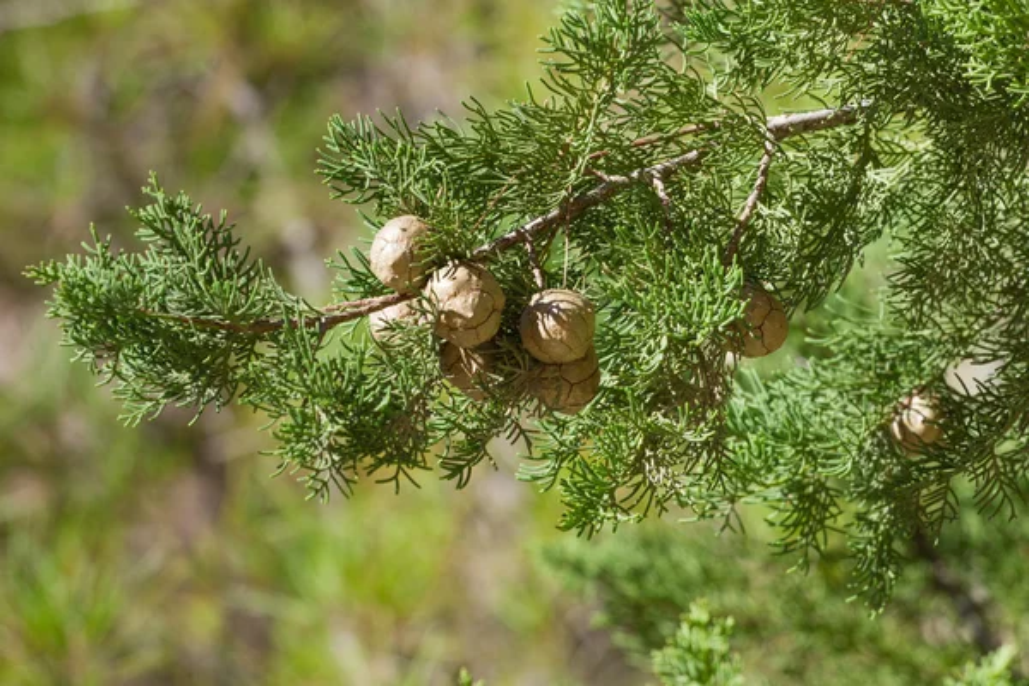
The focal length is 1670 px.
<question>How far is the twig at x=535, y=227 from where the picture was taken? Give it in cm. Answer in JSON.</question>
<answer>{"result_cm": 56.0}</answer>
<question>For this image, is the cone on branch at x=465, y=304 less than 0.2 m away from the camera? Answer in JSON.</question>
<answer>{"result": false}</answer>
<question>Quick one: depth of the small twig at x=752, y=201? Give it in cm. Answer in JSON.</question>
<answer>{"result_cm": 55.9}</answer>
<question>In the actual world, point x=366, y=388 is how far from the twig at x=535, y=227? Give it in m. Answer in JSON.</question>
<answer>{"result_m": 0.082}</answer>
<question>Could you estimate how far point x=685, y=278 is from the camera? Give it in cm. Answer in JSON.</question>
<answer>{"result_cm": 51.3}</answer>
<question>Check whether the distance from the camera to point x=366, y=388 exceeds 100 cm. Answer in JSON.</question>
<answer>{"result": false}</answer>
